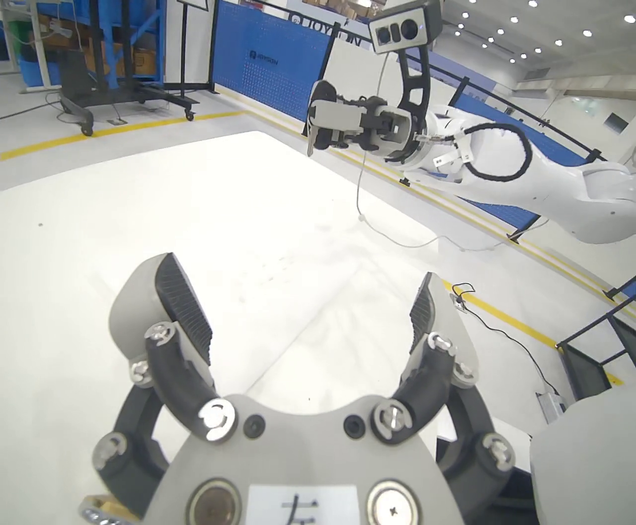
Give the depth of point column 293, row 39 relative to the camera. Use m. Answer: 2.304
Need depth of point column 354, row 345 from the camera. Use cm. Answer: 30.1
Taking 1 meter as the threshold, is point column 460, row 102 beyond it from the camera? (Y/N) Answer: Y
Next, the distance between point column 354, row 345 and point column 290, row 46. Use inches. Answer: 122.9
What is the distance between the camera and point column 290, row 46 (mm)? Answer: 2350
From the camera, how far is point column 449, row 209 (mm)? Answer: 2634
